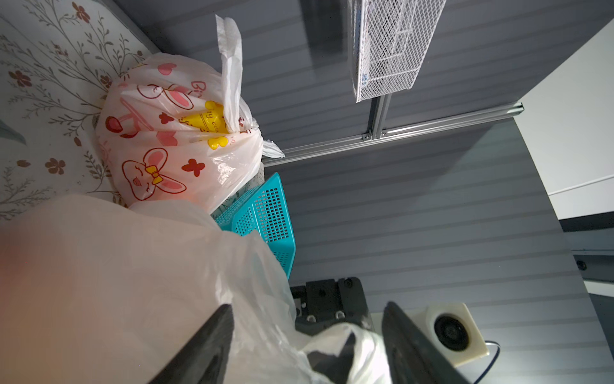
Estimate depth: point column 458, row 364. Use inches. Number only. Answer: 5.4
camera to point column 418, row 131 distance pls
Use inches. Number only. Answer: 31.1
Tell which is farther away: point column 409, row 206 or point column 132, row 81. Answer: point column 409, row 206
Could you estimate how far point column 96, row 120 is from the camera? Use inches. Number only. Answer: 10.6
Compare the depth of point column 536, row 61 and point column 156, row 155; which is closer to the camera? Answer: point column 156, row 155
